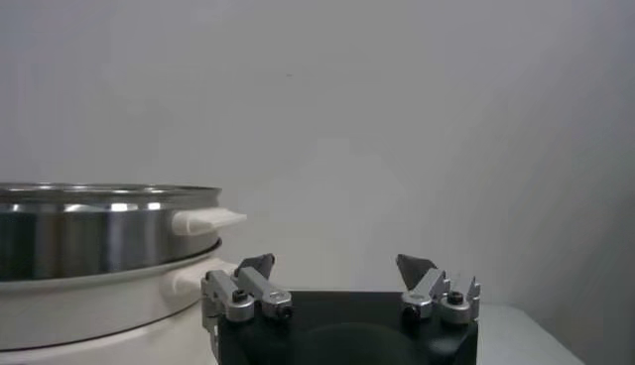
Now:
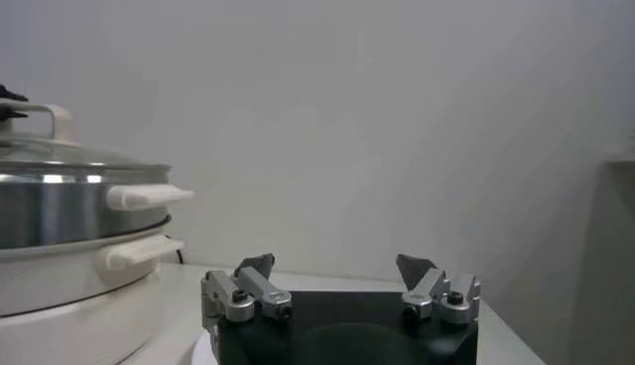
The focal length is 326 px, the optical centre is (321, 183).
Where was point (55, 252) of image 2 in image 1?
[123, 278]
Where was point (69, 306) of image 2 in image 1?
[137, 331]
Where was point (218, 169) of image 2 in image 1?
[253, 185]
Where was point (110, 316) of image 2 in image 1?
[172, 340]
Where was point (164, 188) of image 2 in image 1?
[220, 212]
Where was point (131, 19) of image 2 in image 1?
[164, 46]
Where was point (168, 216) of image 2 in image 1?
[219, 240]
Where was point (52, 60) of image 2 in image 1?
[92, 90]
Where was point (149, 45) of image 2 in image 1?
[182, 69]
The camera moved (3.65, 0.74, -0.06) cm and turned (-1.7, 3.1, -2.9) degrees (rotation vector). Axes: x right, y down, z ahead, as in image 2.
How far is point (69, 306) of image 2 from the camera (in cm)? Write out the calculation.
In image 1: (137, 331)
Lens distortion: small
With the camera's turn undone = (137, 331) rotated by (1.7, -3.1, 2.9) degrees = (108, 314)
Parallax in x = 108 - 69 = 39 px
Pixels from centre = 108 - 321 = -213 px
Depth = (focal length * move right - pixels from centre * move ahead) / parallax = (326 * 3.65 - (-213) * (-0.06)) / 39 = (1189.9 - 12.78) / 39 = 1177.12 / 39 = 30.2 cm
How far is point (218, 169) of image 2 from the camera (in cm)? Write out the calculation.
In image 1: (253, 185)
Lens distortion: small
With the camera's turn undone = (253, 185) rotated by (1.7, -3.1, 2.9) degrees = (235, 171)
Parallax in x = 235 - 218 = 17 px
Pixels from centre = 235 - 321 = -86 px
Depth = (focal length * move right - pixels from centre * move ahead) / parallax = (326 * 3.65 - (-86) * (-0.06)) / 17 = (1189.9 - 5.16) / 17 = 1184.74 / 17 = 69.7 cm
